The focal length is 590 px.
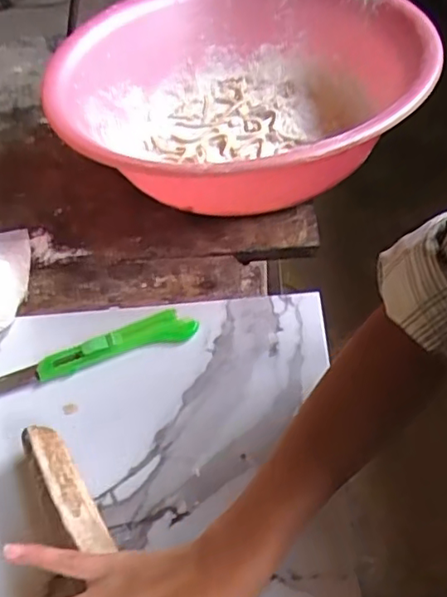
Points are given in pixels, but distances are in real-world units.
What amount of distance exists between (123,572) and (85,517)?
2.58 inches

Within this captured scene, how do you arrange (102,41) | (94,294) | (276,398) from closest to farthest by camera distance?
(276,398) → (94,294) → (102,41)

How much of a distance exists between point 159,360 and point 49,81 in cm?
33.0

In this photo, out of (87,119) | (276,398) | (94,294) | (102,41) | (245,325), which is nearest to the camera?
(276,398)

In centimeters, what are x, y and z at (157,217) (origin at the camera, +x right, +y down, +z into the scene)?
(-7.3, -9.1, 66.1)

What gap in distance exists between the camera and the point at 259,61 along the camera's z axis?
0.802 metres

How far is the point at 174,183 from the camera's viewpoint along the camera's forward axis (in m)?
0.534

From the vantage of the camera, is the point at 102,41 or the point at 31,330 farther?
the point at 102,41

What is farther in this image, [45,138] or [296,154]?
[45,138]

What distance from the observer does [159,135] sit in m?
0.760

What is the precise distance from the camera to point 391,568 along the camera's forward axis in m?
1.144

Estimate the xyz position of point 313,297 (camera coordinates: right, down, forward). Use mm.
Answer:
(82, -1, 540)

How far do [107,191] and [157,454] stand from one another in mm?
340

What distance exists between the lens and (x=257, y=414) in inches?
18.51

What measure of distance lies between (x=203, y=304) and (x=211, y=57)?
44.2 centimetres

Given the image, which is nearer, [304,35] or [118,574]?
[118,574]

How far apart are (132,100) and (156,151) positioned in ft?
0.279

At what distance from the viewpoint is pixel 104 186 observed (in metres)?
0.688

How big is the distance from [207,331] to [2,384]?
18.4 cm

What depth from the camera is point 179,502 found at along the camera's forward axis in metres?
0.432

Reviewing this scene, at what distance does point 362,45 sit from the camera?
73.1 centimetres

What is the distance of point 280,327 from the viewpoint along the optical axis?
0.524m

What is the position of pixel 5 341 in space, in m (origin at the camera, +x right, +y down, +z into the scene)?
(-0.202, 0.040, 0.552)
